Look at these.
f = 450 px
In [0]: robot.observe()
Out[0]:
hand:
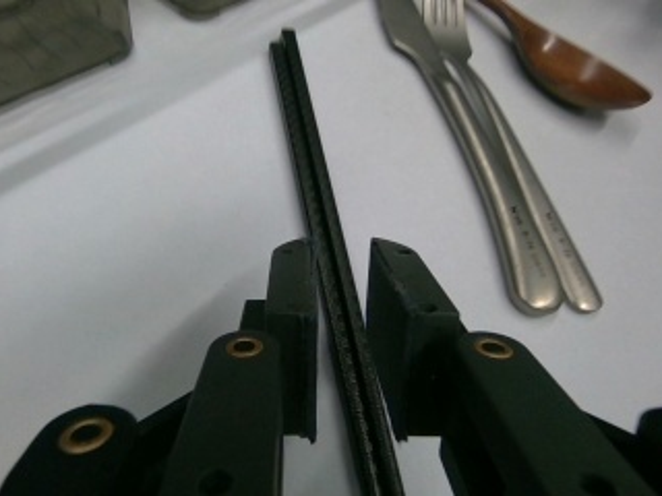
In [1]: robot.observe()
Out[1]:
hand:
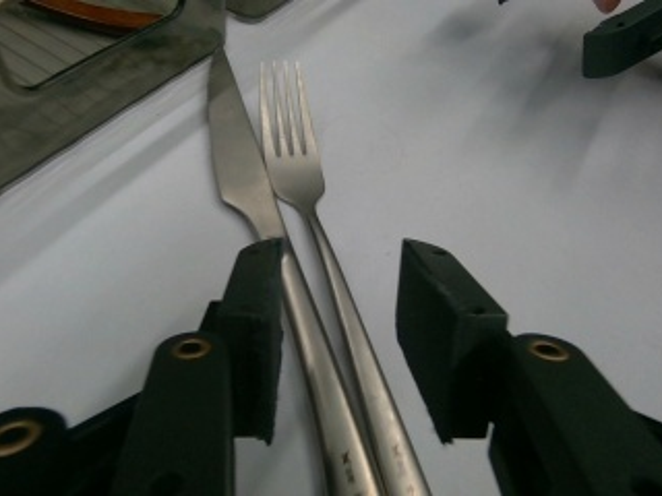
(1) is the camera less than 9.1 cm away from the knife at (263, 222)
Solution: no
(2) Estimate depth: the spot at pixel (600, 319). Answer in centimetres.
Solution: 17.8 cm
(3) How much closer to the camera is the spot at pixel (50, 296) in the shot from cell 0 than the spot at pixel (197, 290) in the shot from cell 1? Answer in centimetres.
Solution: 3.6 cm
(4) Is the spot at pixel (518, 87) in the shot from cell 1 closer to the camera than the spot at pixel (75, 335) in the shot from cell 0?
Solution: no
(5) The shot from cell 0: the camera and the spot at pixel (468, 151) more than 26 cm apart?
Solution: no
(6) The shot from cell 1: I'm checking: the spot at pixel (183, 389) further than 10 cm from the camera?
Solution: no
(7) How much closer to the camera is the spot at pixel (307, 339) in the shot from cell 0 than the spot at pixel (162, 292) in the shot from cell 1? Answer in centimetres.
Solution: 7.5 cm
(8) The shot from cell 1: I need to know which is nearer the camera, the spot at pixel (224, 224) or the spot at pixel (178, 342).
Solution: the spot at pixel (178, 342)
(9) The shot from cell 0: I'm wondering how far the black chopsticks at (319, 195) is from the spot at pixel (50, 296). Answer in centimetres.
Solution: 8.7 cm
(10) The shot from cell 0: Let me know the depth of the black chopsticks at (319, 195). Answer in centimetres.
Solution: 15.5 cm
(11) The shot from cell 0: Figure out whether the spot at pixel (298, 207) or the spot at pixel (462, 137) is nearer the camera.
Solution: the spot at pixel (298, 207)
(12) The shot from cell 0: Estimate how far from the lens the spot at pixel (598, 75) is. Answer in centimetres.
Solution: 21.5 cm
